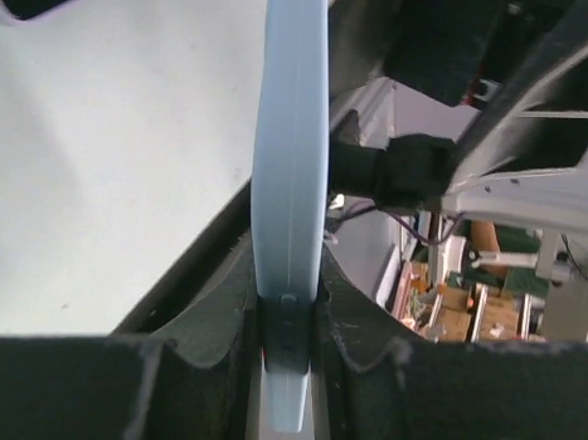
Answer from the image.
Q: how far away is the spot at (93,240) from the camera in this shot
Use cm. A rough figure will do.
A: Measured from the camera, the spot at (93,240) is 29 cm away.
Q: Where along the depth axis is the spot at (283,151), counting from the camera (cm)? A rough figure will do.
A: Relative to the camera, the spot at (283,151) sits at a depth of 8 cm.
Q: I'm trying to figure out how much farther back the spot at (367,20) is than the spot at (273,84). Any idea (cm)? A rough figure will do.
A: Along the optical axis, the spot at (367,20) is offset behind the spot at (273,84) by 11 cm.
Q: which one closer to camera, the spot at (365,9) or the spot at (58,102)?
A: Between the spot at (365,9) and the spot at (58,102), the one closer to the camera is the spot at (365,9).
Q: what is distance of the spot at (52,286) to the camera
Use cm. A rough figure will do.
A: The spot at (52,286) is at a depth of 27 cm.
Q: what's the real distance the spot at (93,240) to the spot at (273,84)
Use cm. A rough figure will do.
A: The vector from the spot at (93,240) to the spot at (273,84) has a length of 24 cm.
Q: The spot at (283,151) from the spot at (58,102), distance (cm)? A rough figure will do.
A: The real-world distance between the spot at (283,151) and the spot at (58,102) is approximately 22 cm.
